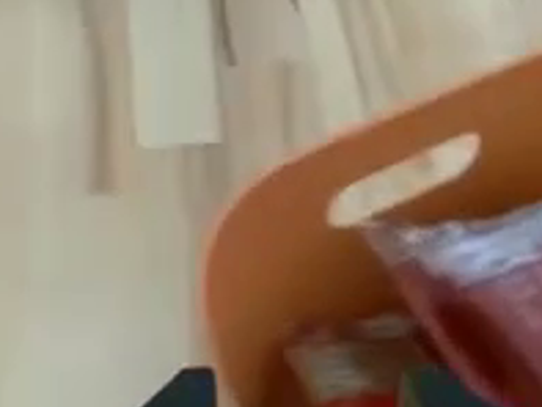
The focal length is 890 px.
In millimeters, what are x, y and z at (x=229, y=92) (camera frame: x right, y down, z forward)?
(-22, -57, 464)

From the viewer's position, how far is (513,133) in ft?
1.023

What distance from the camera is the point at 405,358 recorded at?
29.9 cm

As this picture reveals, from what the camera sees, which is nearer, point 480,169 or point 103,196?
point 480,169

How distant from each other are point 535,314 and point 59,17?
0.330 meters

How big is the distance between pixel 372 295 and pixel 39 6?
284 millimetres

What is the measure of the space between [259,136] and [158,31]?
94mm

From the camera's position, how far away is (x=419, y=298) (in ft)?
0.935

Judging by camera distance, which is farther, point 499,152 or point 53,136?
point 53,136

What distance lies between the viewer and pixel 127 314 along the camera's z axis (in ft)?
1.247

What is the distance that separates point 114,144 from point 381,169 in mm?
186

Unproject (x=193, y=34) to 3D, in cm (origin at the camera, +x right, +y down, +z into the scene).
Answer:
(-4.3, -9.2, 49.0)

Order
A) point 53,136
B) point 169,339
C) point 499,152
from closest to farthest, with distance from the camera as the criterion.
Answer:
1. point 499,152
2. point 169,339
3. point 53,136

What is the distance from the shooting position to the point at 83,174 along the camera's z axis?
0.427 m

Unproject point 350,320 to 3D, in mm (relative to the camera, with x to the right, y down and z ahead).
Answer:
(28, 42, 318)

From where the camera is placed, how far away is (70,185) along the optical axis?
0.423 meters

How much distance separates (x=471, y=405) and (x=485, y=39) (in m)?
0.425

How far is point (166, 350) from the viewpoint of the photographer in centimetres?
37.0

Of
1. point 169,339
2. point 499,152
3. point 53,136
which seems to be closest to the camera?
point 499,152

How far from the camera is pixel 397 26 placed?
0.498 m

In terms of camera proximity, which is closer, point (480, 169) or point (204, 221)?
point (480, 169)

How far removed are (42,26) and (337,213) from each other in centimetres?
25.4

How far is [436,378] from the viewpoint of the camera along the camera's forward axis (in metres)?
0.103
